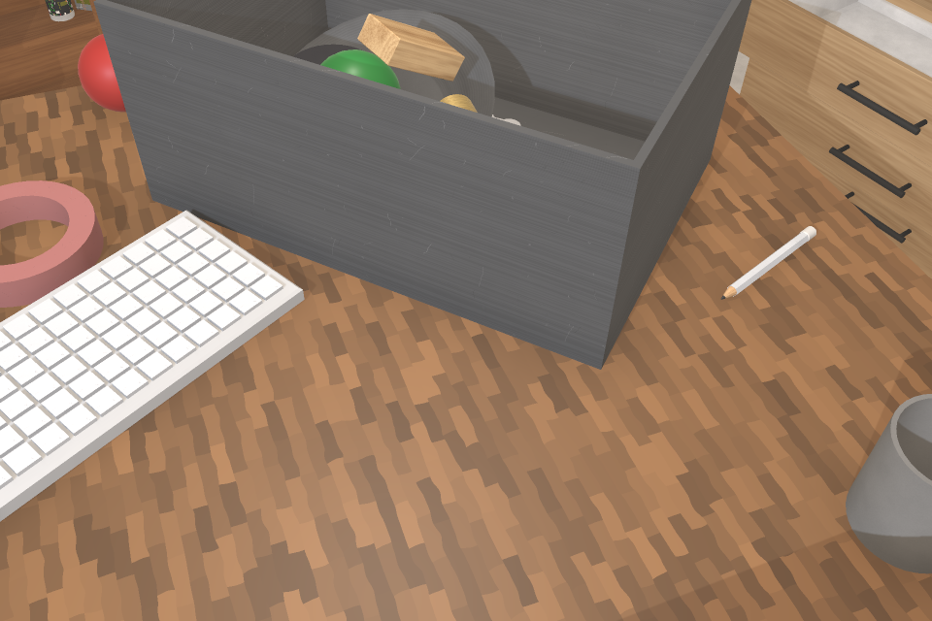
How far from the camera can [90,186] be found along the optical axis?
2.443ft

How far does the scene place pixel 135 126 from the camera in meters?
0.680

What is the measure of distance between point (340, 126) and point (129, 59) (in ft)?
0.554

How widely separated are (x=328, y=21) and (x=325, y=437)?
0.455 meters

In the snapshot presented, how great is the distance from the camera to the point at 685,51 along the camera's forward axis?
2.370 ft

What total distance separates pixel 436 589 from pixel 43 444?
25.1 cm

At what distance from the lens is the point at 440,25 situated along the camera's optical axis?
2.474 ft

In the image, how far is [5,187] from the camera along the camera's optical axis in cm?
70.5

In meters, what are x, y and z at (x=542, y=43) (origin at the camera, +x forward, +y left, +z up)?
(0.777, -0.064, 0.225)

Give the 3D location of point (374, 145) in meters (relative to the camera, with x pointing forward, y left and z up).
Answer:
(0.579, 0.058, 0.104)

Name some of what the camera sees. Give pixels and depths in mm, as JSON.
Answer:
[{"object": "block", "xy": [410, 48], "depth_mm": 655}]

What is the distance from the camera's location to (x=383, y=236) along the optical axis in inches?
24.95

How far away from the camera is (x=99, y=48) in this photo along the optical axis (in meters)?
0.771

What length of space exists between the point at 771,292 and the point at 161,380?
430mm

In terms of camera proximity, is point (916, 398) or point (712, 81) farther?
point (712, 81)

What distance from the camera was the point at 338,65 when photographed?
2.094ft

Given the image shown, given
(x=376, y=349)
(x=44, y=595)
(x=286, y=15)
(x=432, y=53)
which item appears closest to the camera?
(x=44, y=595)
